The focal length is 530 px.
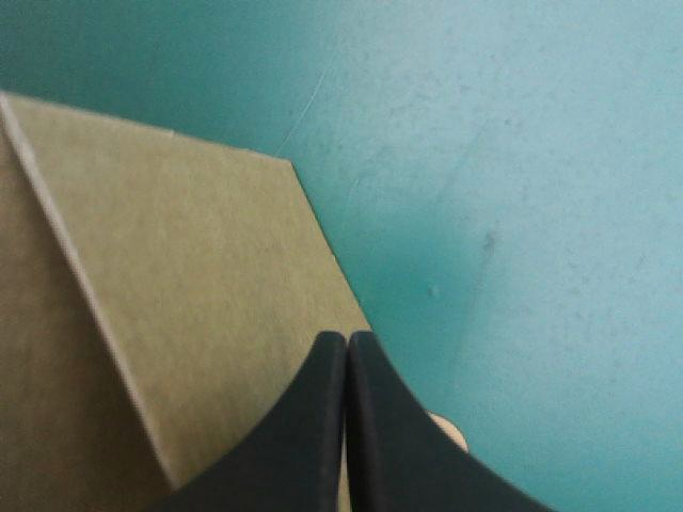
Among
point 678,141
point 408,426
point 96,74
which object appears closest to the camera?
point 408,426

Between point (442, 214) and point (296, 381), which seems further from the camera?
point (442, 214)

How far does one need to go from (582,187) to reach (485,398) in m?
0.11

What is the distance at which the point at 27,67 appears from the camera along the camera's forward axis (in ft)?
0.95

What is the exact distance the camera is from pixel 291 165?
271 millimetres

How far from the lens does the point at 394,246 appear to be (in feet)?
0.87

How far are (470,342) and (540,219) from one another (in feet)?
0.23

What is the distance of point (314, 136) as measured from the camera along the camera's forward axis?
26.9 centimetres

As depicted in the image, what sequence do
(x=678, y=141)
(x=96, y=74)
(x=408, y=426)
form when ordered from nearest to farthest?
(x=408, y=426)
(x=678, y=141)
(x=96, y=74)

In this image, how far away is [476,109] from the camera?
0.26 meters

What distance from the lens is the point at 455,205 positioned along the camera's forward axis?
260 mm

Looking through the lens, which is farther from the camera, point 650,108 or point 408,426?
point 650,108

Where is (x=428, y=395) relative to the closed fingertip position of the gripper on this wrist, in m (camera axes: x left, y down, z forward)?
(-0.043, 0.050, 0.142)

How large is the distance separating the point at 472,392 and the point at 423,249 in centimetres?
7.4

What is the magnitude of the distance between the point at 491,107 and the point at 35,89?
242 millimetres

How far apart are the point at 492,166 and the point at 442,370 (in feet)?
0.34

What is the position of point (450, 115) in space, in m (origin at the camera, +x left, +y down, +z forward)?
(-0.054, -0.056, 0.259)

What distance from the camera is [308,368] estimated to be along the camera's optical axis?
0.10 meters

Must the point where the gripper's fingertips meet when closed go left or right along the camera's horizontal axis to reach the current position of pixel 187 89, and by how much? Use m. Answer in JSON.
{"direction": "left", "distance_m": 0.081}

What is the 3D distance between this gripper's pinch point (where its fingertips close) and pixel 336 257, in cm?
14.8

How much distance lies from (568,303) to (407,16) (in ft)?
0.52

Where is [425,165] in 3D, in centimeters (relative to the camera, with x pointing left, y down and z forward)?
(-4.2, -3.2, 26.1)

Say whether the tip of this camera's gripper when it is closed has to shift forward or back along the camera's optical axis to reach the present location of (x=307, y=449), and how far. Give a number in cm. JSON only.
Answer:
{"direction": "back", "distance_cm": 4.9}

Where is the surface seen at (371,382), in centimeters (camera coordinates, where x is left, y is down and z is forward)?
(-0.6, 2.7, 9.4)

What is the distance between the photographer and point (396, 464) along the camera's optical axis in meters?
0.07

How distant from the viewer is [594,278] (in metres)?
0.25

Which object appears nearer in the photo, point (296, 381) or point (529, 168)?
point (296, 381)
